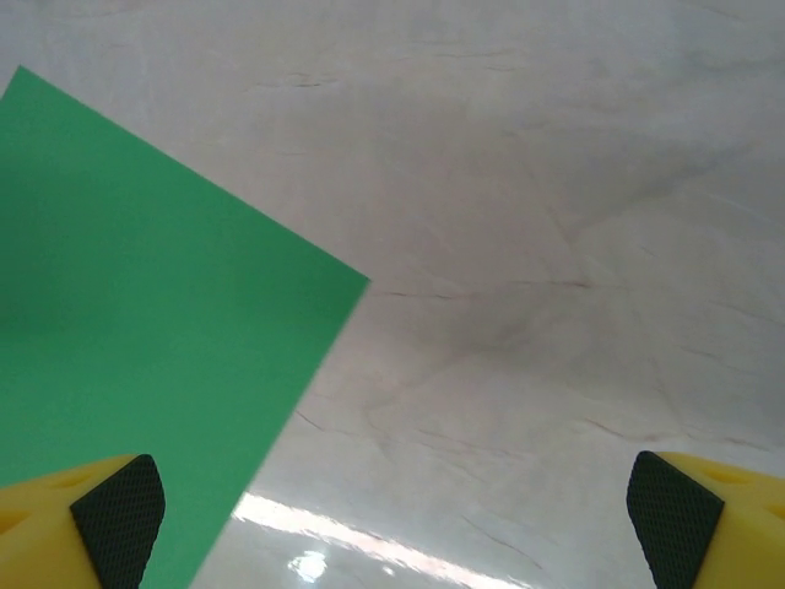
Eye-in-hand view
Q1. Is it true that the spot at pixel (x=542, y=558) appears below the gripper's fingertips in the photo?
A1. yes

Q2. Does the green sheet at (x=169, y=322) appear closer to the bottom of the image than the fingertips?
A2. no

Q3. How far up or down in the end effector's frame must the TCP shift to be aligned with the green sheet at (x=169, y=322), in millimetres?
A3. 21 millimetres down

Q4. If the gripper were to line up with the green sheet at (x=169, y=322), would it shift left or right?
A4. left

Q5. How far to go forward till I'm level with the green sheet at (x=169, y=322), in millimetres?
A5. 99 millimetres

